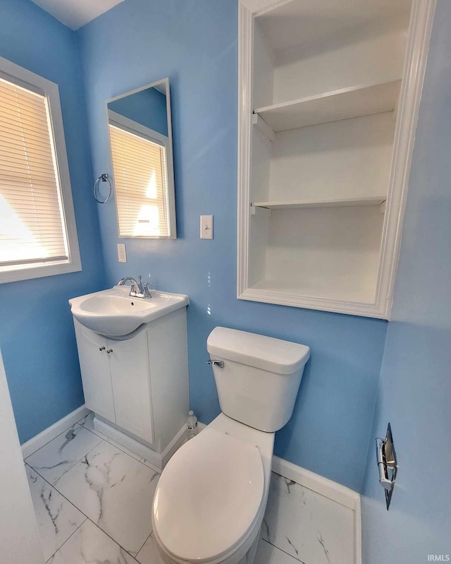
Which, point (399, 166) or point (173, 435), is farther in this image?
point (173, 435)

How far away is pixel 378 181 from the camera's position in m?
0.99

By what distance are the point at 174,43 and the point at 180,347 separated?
1.60m

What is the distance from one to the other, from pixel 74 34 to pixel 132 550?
9.02 feet

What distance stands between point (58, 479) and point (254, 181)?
1.87 meters

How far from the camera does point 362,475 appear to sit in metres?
1.11

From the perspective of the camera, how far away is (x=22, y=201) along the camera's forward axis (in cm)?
131

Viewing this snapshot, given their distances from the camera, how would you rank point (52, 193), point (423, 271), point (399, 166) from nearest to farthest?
point (423, 271) < point (399, 166) < point (52, 193)

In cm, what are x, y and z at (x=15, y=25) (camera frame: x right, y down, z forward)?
(-106, -130, 118)

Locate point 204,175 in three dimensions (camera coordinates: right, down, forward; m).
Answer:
(-0.11, -0.55, 1.21)

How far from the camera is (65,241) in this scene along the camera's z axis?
153 cm

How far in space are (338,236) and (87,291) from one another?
1646 mm

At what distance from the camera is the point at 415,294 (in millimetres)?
614

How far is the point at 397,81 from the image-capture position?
2.56ft

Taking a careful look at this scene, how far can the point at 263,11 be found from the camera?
0.92 meters

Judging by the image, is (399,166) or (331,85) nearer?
(399,166)

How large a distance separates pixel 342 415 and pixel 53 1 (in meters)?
2.56

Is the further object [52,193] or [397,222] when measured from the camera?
[52,193]

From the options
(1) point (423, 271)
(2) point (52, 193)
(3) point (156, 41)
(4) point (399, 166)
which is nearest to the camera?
(1) point (423, 271)

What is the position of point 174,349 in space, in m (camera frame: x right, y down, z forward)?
(-0.30, 0.39, 1.36)

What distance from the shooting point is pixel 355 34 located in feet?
3.10

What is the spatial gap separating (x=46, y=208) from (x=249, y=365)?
150 cm

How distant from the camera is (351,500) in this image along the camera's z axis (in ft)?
3.71
